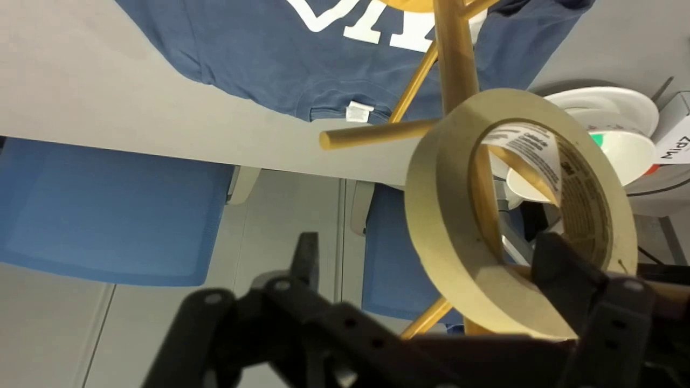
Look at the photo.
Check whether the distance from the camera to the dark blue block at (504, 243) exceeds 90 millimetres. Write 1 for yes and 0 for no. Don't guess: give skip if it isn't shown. skip
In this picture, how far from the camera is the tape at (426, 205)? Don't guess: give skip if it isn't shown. approximately 159 millimetres
